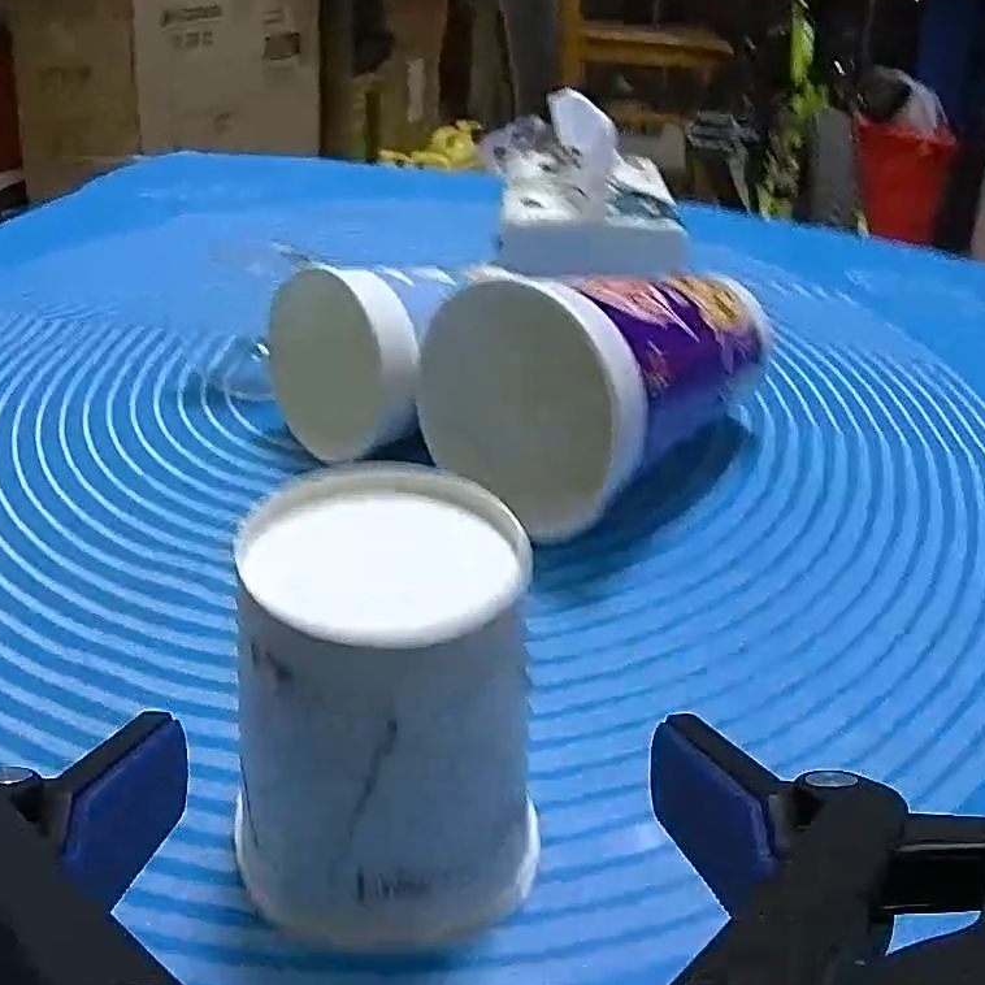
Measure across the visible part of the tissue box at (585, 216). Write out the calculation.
Physical size ≈ 8.5 cm
Edge pixels: (500, 216), (677, 216)
Size in the image = 677 - 500 = 177 px
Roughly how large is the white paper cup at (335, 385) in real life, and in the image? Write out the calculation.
Physical size ≈ 6.9 cm
Edge pixels: (314, 453), (373, 269)
Size in the image = √((373 - 314)² + (453 - 269)²) = 193 px
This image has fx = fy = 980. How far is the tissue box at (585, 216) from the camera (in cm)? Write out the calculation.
Distance from the camera = focal length × physical size / size in the image = 980 × 8.5 / 177 = 47.1 cm
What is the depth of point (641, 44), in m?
1.961
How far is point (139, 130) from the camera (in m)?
1.097
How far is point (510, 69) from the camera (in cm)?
210.3
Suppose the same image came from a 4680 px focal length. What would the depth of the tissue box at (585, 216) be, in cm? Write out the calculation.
Distance from the camera = focal length × physical size / size in the image = 4680 × 8.5 / 177 = 224.7 cm
